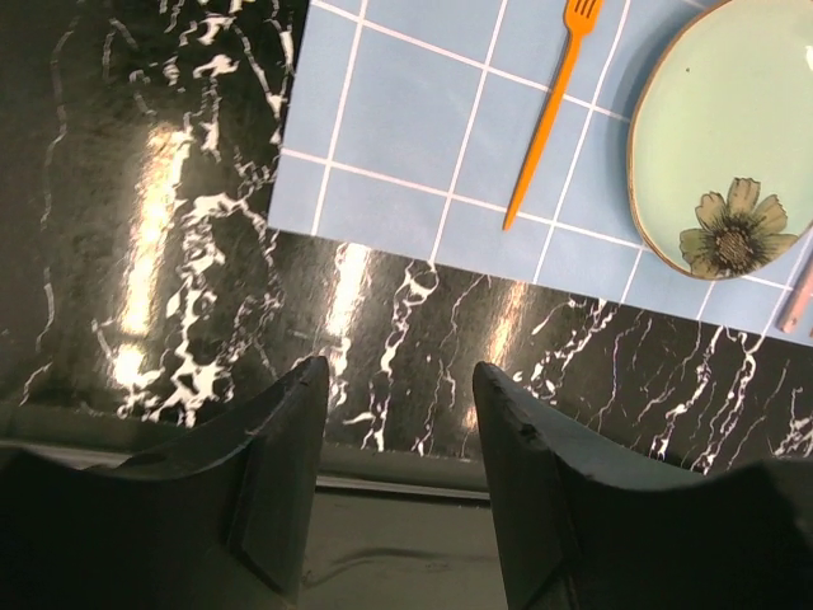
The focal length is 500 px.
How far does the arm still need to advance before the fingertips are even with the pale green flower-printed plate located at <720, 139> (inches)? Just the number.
9.8
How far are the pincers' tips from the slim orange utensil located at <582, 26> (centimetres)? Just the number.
28.3
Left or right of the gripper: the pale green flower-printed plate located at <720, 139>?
right
